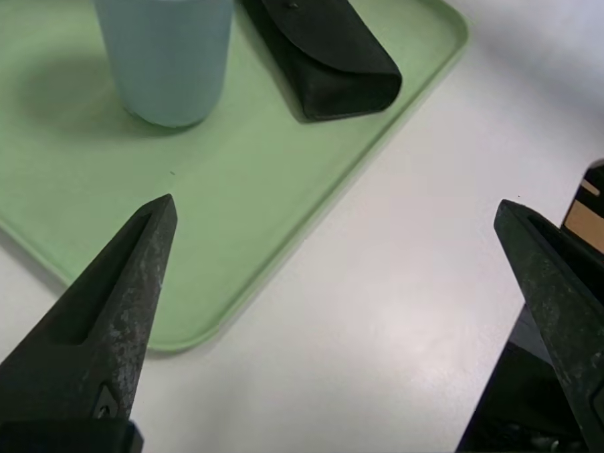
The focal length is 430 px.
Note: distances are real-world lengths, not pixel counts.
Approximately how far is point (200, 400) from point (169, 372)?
21mm

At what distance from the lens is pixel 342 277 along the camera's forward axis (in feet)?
0.86

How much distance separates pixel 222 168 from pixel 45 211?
0.10 m

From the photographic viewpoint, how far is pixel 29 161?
0.826ft

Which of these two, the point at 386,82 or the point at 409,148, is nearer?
the point at 386,82

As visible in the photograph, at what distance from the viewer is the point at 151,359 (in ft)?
0.73

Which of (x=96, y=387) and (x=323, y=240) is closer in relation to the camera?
(x=96, y=387)

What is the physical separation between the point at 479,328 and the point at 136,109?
25.2cm

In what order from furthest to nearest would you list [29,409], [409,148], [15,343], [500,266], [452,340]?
[409,148]
[500,266]
[452,340]
[15,343]
[29,409]

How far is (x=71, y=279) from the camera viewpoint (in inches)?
8.92

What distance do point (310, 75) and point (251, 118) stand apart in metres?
0.05

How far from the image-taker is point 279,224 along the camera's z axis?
26.7 cm

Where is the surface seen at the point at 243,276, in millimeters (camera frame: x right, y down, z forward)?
(-34, 29, 248)

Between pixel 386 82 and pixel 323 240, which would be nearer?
pixel 323 240

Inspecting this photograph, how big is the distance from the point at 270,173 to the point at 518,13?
33.0 centimetres

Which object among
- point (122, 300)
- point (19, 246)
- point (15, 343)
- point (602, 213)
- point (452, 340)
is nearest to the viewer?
point (122, 300)

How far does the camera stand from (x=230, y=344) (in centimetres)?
23.3

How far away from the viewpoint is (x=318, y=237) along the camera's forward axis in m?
0.27

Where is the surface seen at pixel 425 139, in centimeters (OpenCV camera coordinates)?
(9.3, -6.6, 32.6)

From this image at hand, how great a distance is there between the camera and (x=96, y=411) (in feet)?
0.23

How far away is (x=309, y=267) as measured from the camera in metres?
0.26

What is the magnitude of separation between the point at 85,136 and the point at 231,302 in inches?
5.44

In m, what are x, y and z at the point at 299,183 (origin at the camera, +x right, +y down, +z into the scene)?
(-0.001, -0.028, 0.283)
